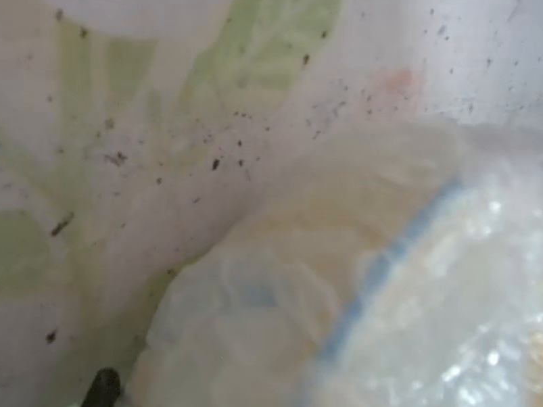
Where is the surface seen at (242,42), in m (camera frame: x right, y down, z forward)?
(-0.006, -0.031, 0.090)

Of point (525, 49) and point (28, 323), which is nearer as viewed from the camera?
point (28, 323)

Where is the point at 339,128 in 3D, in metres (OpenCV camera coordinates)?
(0.017, -0.019, 0.125)

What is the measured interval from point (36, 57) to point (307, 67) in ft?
0.208

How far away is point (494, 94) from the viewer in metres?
0.195

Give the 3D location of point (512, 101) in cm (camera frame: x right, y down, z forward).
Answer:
(9.7, -4.2, 21.1)

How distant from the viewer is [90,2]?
6.4 cm

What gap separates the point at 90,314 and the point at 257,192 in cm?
4.6

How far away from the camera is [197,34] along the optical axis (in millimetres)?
81

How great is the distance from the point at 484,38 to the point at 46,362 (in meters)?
0.165

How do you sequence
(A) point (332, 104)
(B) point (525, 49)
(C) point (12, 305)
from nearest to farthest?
(C) point (12, 305), (A) point (332, 104), (B) point (525, 49)

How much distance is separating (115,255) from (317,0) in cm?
6.7

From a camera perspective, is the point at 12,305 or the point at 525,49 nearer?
the point at 12,305

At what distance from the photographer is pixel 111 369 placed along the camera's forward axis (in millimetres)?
91

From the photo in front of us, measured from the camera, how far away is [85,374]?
0.094 meters

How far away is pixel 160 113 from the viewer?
0.082 m

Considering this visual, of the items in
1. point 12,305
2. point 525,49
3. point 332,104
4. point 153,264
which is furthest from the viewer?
point 525,49

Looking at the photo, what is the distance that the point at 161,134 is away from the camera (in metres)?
0.084

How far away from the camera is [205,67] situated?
0.280 feet

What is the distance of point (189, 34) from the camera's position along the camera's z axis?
0.260 ft

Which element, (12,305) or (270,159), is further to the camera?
(270,159)

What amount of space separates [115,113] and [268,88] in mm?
38

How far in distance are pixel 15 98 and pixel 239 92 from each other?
0.152 ft
